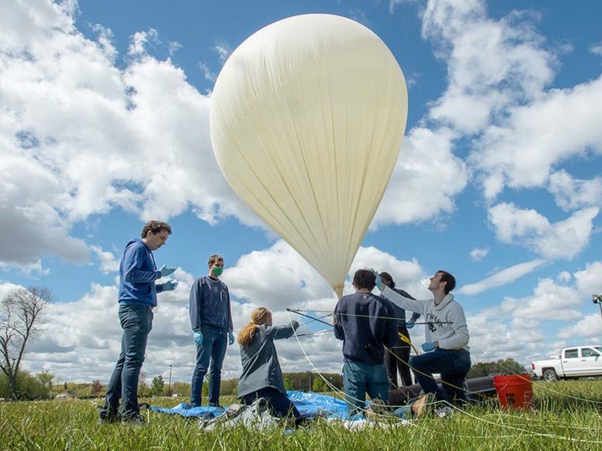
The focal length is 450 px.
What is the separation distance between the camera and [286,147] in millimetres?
5488

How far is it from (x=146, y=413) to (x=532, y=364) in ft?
69.5

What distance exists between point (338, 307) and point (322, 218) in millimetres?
1203

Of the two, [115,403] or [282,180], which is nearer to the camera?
[115,403]

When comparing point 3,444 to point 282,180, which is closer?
point 3,444

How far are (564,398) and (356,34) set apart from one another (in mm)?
5252

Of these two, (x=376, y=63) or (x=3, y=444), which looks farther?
(x=376, y=63)

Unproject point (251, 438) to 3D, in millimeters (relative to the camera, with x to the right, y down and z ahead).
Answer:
(-249, 1090, 2312)

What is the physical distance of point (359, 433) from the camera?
7.55 feet

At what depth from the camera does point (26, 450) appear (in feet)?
6.72

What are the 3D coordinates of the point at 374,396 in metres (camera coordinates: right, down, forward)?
(0.74, 1.72, 4.49)

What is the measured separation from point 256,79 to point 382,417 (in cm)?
418

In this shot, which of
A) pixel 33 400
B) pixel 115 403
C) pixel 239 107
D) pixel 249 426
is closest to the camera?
pixel 249 426

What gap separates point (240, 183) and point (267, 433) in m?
4.14

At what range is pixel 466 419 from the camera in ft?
8.89

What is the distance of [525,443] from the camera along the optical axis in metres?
1.96

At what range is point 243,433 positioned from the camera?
2.34m

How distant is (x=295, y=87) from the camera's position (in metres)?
5.36

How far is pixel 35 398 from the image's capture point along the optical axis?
5133 millimetres

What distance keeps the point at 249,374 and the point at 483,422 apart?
7.75 ft

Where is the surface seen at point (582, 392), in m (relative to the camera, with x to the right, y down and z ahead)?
(3.87, 2.29, 6.01)

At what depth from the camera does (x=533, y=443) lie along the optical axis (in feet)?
6.50

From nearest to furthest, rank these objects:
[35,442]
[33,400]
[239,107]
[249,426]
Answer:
[35,442] < [249,426] < [33,400] < [239,107]
